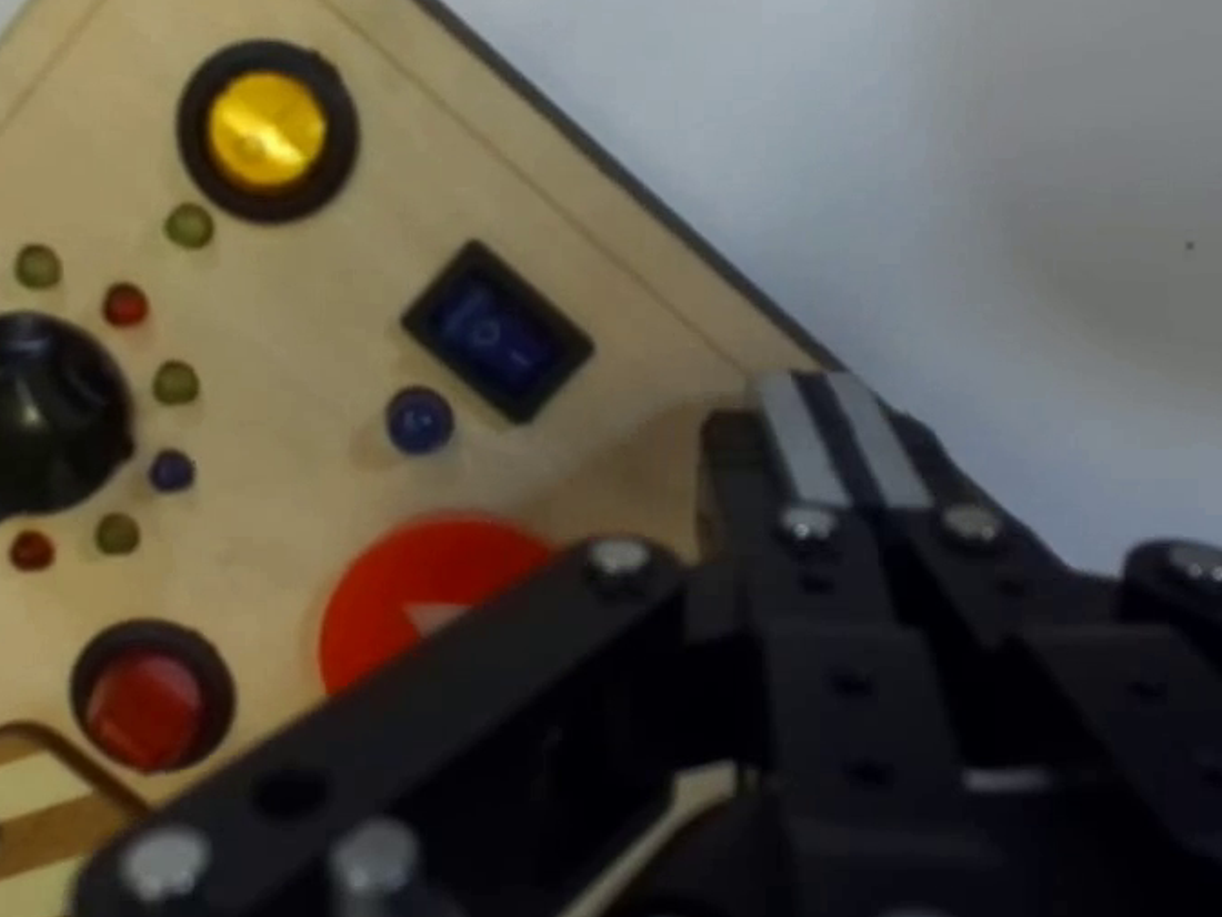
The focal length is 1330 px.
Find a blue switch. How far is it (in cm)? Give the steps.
Pixel: (499, 332)
Opposite edges: (436, 279), (558, 388)
Size in pixels = √((558 - 436)² + (388 - 279)²) = 164 px
Actual size ≈ 2.1 cm
Distance from the camera = focal length · actual size / size in pixels = 1330 · 2.1 / 164 = 17.0 cm
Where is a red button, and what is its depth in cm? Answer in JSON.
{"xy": [144, 706], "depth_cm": 17.6}
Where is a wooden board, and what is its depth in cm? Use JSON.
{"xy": [286, 437], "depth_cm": 17.3}
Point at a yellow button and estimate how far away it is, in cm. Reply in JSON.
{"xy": [268, 130], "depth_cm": 16.3}
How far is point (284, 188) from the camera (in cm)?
16.5
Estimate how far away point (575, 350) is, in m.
0.168
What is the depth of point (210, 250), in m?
0.169
